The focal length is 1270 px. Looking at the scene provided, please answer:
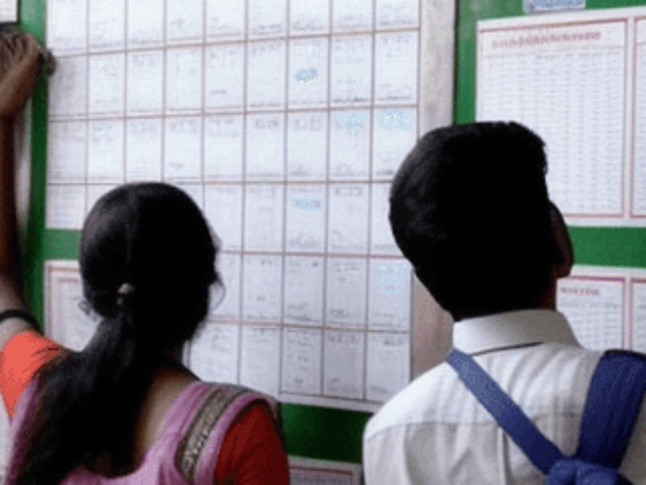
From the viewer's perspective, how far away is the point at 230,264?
6.91 feet

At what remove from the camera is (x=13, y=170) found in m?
2.37

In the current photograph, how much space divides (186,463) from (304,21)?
79 centimetres

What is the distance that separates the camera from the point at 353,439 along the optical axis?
195 centimetres

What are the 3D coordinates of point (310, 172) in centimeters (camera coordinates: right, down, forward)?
(-2, -11, 200)

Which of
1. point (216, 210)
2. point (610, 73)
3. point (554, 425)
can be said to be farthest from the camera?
point (216, 210)

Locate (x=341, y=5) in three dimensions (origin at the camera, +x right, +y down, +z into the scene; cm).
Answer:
(3, -36, 197)

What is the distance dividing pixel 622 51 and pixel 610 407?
2.22ft

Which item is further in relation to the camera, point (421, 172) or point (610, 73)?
point (610, 73)

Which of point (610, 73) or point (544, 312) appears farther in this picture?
point (610, 73)

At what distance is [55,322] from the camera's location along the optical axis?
7.66 feet

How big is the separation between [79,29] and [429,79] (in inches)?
30.1

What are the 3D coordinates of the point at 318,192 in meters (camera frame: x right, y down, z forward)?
(-0.01, -0.08, 1.99)

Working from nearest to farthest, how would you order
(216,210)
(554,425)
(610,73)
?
(554,425)
(610,73)
(216,210)

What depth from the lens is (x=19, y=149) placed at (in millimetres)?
2392

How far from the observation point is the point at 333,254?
1.97m

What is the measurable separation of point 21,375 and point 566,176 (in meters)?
0.83

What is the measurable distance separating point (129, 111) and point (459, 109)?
0.67m

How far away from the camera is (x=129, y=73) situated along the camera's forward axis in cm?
224

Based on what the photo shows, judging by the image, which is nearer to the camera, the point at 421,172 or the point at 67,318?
the point at 421,172

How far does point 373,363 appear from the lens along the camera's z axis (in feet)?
6.30

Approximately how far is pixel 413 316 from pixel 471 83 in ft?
1.15

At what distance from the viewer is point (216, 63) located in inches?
83.4
